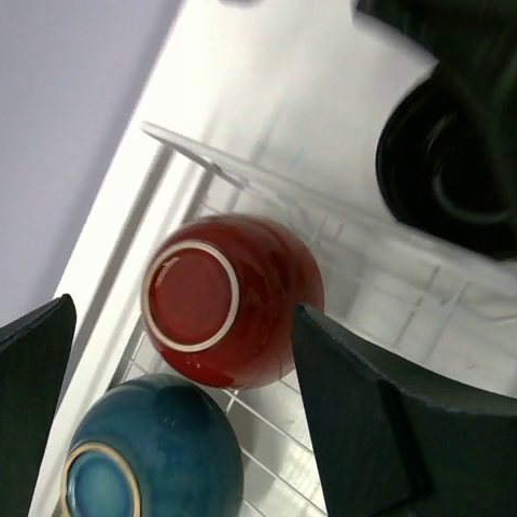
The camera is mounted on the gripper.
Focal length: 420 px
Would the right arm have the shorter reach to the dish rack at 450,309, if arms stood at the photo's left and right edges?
yes

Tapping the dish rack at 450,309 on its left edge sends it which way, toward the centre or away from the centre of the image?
away from the centre

